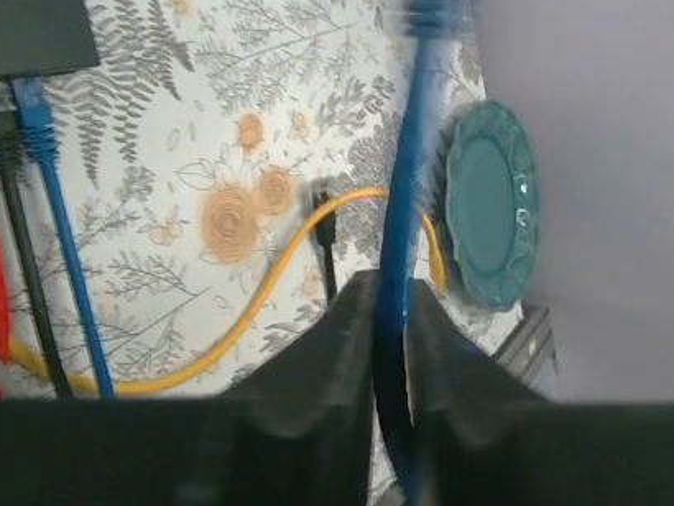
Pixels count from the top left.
### Is pixel (x=304, y=38) at less than 94 centimetres from the camera? Yes or no?
Yes.

### Is pixel (x=543, y=381) at less than 200 centimetres from the camera? Yes or no?
Yes.

### Is pixel (x=319, y=276) at less than 87 centimetres from the camera? Yes or no?
Yes.

### Is pixel (x=462, y=363) at less than 16 centimetres from the camera? Yes or no?
Yes.

